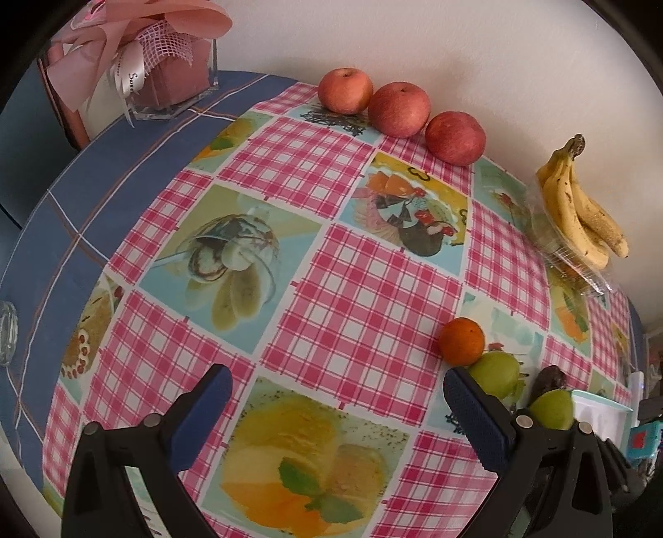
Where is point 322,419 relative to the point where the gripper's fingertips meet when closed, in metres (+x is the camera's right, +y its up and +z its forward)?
(-0.009, -0.048, 0.020)

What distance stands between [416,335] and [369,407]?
2.50 inches

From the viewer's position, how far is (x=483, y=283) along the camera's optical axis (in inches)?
7.99

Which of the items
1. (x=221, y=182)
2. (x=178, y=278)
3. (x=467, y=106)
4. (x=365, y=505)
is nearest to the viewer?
(x=365, y=505)

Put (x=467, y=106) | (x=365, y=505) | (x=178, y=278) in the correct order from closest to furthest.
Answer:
(x=365, y=505) → (x=178, y=278) → (x=467, y=106)

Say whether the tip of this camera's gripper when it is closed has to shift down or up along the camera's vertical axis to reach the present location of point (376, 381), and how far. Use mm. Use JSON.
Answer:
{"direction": "down", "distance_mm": 27}

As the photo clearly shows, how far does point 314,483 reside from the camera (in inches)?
5.22

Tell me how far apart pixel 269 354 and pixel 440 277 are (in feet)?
0.480

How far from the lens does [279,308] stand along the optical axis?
6.81 inches

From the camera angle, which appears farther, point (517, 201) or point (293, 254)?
point (517, 201)

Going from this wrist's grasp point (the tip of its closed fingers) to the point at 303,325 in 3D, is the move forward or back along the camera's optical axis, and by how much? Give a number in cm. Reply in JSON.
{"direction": "forward", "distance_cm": 4.1}

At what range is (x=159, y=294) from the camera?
16.0 cm

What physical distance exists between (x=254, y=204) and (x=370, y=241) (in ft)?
0.335

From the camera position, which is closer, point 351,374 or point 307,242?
point 351,374

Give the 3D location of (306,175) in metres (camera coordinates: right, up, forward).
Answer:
(-0.027, 0.107, 0.216)

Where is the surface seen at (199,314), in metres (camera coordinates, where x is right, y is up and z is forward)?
(-0.097, -0.016, 0.161)

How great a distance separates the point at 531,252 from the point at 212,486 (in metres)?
0.385

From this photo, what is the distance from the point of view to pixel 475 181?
0.269 metres

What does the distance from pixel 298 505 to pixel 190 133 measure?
15.13 inches

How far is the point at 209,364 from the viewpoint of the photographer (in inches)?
5.93

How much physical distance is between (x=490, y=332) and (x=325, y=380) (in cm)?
14.6

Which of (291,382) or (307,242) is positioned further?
(307,242)

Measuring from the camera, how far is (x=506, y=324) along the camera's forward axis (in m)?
0.193

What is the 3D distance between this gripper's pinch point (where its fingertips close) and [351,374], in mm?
41

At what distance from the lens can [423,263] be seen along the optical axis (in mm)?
201

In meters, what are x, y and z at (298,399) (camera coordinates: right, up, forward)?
(-0.024, -0.070, 0.153)

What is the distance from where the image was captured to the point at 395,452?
14.8 centimetres
